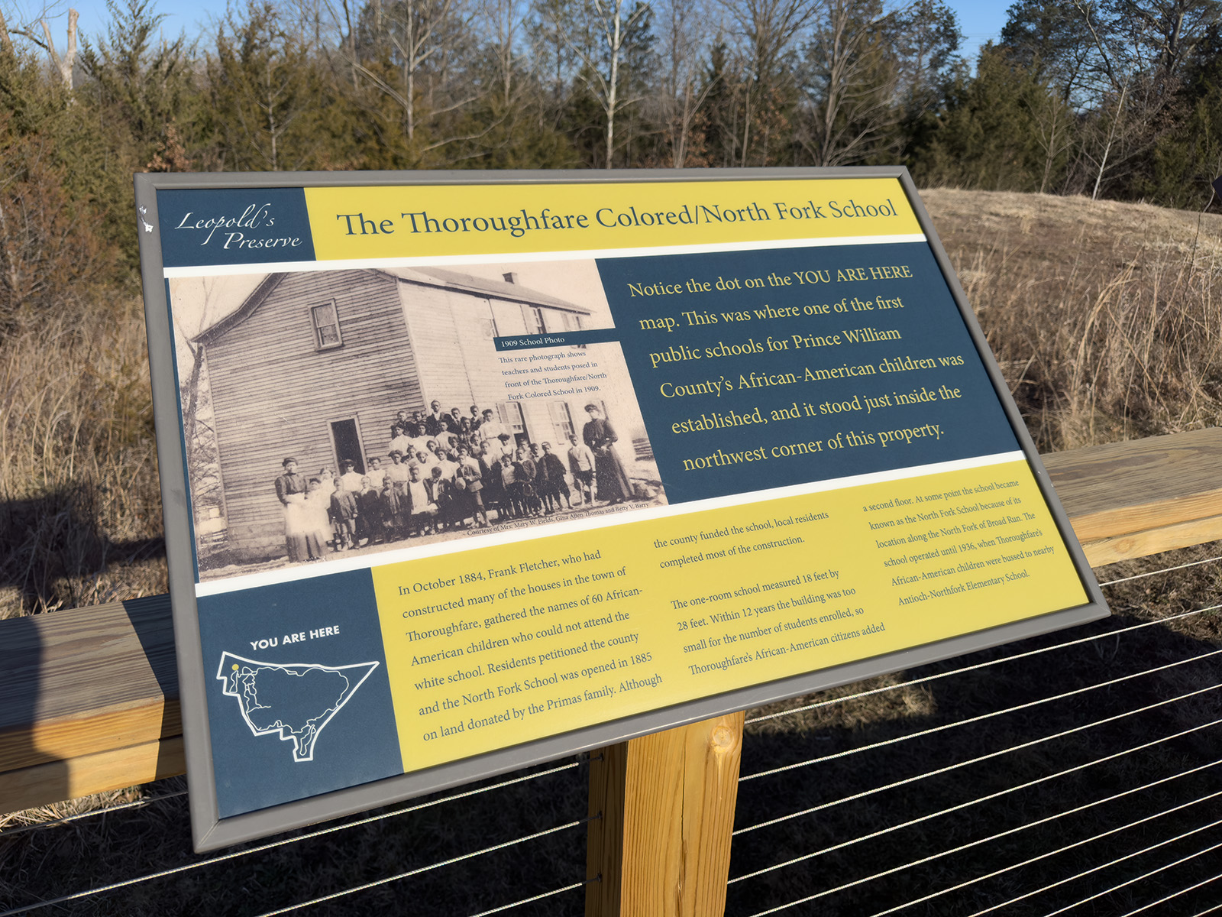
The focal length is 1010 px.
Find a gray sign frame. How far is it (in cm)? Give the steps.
Pixel: (545, 746)
Edges: (171, 526), (1058, 504)
Apparent span = sqrt((1058 - 171)**2 + (526 - 504)**2) = 887 px
Physical span ~ 80.0 cm
Distance from the camera = focal length * physical span / apparent span = 1010 * 80.0 / 887 = 91.1 cm
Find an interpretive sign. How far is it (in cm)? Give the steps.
Pixel: (561, 470)
Edges: (165, 499), (1023, 433)
Apparent span = sqrt((1023 - 165)**2 + (499 - 433)**2) = 861 px
Physical span ~ 86.1 cm
Distance from the camera = focal length * physical span / apparent span = 1010 * 86.1 / 861 = 101.0 cm
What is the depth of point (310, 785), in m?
0.847
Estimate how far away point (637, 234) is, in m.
1.173
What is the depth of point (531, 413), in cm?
101.3
